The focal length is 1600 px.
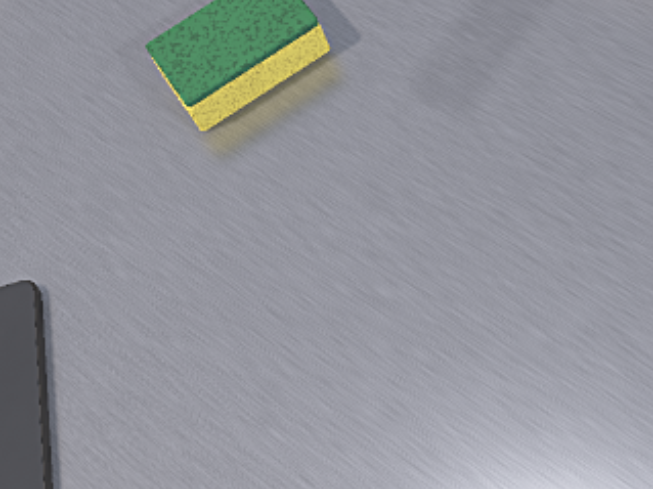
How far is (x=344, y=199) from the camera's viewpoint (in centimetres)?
83.6

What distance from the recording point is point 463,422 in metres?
0.747

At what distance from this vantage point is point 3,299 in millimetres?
855

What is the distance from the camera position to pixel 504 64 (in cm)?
85.3

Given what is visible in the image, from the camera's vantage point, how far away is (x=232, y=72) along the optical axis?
2.844ft

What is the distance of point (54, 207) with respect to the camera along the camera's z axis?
2.923 ft
